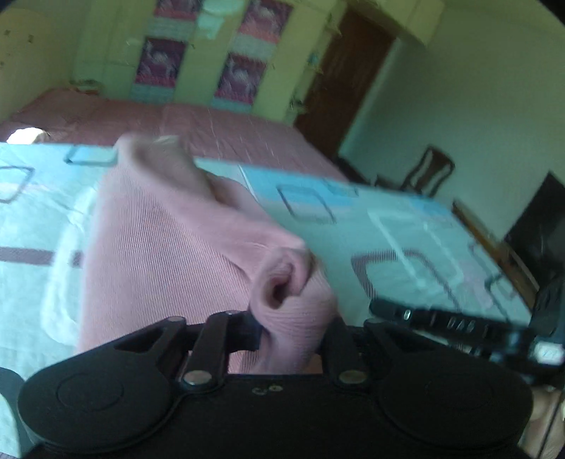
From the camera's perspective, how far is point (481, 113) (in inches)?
67.03

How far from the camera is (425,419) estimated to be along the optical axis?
0.041m

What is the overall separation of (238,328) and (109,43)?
2.511 m

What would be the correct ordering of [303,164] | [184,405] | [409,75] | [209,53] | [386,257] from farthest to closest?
[409,75] → [209,53] → [303,164] → [386,257] → [184,405]

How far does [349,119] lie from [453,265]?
3187 millimetres

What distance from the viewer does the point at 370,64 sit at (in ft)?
8.772

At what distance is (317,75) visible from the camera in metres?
2.635

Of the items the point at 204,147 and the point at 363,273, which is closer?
the point at 363,273

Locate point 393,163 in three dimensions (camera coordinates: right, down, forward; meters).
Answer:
(1.339, -0.877, 2.742)

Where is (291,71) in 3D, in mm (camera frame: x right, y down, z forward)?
(129, -1601, 2143)

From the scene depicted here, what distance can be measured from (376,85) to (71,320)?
375.1 cm

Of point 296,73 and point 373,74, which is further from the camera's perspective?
point 373,74

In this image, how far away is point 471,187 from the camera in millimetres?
1884

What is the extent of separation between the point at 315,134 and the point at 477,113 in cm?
204.2

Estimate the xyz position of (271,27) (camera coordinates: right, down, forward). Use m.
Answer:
(-0.058, -1.871, 1.760)

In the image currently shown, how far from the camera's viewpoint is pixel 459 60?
1.786 meters

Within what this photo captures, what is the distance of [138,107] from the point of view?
1.406m

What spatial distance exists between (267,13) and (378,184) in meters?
1.963

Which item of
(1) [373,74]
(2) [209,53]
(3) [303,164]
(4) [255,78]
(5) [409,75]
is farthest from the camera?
(1) [373,74]

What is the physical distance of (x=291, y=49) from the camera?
6.469ft

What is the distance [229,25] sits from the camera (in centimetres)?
165.2

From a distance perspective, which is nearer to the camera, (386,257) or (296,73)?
(386,257)

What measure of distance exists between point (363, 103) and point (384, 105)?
334mm
